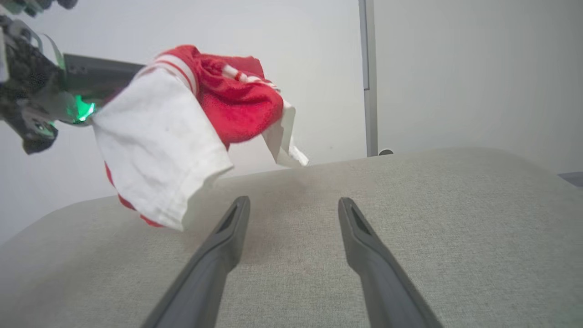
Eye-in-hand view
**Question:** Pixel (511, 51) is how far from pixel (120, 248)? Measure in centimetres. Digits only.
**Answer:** 92.8

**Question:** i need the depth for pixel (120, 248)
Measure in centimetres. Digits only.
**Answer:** 31.7

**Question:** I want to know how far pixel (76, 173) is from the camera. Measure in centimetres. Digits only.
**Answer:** 70.4

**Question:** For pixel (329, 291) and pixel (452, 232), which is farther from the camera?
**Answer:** pixel (452, 232)

